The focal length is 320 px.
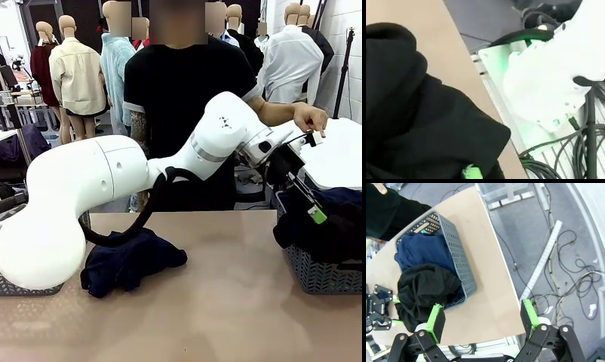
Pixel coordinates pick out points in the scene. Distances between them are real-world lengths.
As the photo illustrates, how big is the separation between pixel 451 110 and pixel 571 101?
0.472 meters

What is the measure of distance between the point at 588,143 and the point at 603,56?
0.254m

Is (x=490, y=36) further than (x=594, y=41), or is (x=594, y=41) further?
(x=490, y=36)

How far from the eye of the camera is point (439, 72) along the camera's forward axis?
0.426 m

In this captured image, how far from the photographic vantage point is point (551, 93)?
0.577 metres

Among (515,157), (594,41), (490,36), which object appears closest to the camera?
(515,157)

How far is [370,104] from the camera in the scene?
4.92 inches

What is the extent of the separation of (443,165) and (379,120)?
1.35 inches

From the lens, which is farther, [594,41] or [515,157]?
[594,41]

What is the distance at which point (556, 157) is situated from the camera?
652 millimetres

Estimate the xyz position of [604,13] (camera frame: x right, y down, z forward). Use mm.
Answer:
(181, -113, 455)

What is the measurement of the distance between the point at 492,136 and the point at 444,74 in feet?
0.934

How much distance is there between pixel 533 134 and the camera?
2.066ft

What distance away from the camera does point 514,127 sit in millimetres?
622

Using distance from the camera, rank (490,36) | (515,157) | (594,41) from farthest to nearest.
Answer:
(490,36), (594,41), (515,157)

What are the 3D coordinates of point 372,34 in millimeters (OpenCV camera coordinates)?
(-53, -27, 145)

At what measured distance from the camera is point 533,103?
0.607 m

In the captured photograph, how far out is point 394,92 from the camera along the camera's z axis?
5.41 inches

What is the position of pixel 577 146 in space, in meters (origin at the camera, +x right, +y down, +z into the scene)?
(0.204, 0.123, 0.688)

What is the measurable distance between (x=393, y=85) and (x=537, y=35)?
0.562 m

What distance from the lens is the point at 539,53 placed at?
58.0 centimetres
